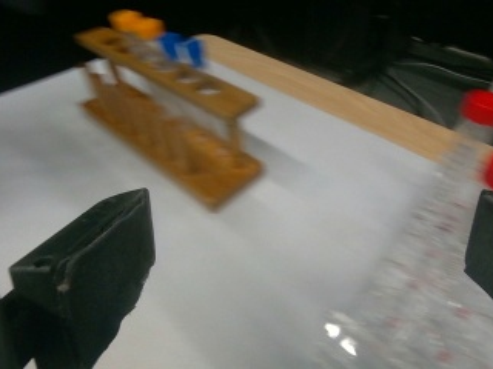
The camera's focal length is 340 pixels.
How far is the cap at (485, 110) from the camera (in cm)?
19.6
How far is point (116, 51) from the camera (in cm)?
33.2
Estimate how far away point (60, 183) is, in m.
0.324
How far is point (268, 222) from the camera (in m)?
0.289
